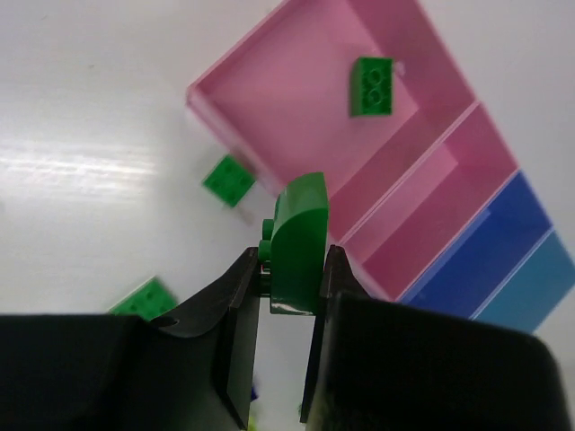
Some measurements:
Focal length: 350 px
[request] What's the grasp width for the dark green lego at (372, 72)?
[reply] 35 mm
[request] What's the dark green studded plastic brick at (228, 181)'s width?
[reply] 32 mm
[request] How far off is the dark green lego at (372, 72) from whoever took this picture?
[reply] 296 mm
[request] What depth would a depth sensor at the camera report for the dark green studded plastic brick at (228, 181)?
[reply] 280 mm
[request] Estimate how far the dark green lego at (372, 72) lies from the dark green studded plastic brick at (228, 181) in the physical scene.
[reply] 152 mm
